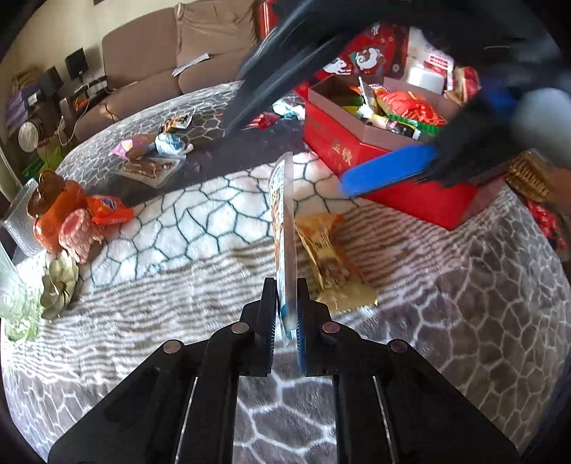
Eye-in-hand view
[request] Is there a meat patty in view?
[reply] no
[request] I need the actual distance from the spot at pixel <429, 187> to the red box located at <357, 150>, not the on-screen one.
[reply] As the crow flies, the spot at pixel <429, 187> to the red box located at <357, 150> is 6.7 centimeters.
